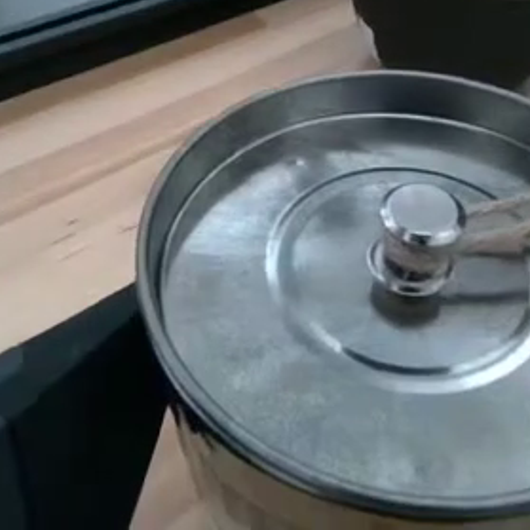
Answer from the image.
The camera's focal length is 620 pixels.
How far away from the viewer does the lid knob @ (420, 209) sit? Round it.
approx. 9 cm
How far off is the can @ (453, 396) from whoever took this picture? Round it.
approx. 8 cm
